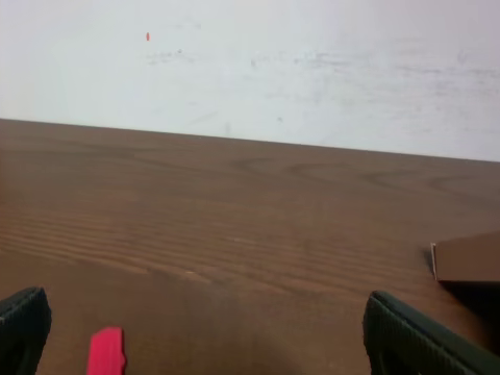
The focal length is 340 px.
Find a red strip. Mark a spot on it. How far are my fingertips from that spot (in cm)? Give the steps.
Where the fingertips would meet: at (200, 307), depth ~ 9.5 cm
Red strip: at (107, 357), depth ~ 24.8 cm
Forward = object depth - fingertip depth = 24.8 - 9.5 = 15.3 cm
Right of the fingertips ~ -7.0 cm
Down from the fingertips ~ 9.1 cm
Distance = sqrt(forward**2 + right**2 + down**2) = sqrt(15.3**2 + (-7.0)**2 + 9.1**2) = 19.1 cm
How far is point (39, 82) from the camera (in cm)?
63.1
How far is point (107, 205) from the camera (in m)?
0.43
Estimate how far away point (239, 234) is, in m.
0.39
